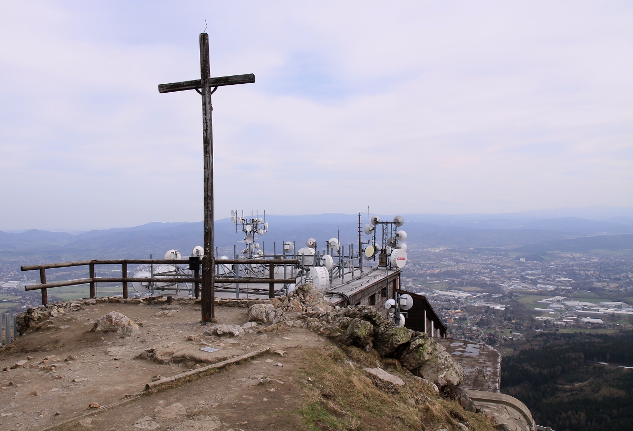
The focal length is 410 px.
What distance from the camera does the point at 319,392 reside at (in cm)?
554

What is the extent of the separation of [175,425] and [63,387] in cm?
251

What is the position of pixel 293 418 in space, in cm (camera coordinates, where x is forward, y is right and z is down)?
(469, -27, 235)

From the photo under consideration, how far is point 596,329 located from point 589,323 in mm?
4267

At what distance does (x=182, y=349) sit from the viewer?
7211 millimetres

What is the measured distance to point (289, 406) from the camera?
5004 millimetres

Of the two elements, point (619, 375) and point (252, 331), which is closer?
point (252, 331)

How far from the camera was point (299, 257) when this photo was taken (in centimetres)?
2142

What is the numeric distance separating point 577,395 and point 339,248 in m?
30.5

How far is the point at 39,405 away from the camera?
17.0 feet

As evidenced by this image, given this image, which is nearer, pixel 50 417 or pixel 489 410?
pixel 50 417

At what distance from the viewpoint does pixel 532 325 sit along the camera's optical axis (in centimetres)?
7656

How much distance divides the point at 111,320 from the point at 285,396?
514 cm

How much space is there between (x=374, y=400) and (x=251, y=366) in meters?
1.94

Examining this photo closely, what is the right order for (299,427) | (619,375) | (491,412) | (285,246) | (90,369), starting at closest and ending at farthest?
(299,427), (90,369), (491,412), (285,246), (619,375)

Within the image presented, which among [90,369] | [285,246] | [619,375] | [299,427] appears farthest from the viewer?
[619,375]

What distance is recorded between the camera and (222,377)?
594cm

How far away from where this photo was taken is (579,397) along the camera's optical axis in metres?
38.8

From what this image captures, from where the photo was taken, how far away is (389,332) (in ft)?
27.0

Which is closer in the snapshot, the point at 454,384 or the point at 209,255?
the point at 454,384

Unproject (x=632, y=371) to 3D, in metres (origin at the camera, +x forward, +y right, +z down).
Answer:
(44.78, 34.81, 17.25)

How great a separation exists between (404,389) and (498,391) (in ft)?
22.7

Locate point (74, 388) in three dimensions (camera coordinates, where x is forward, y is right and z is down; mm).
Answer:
(5754, -3427, 2455)
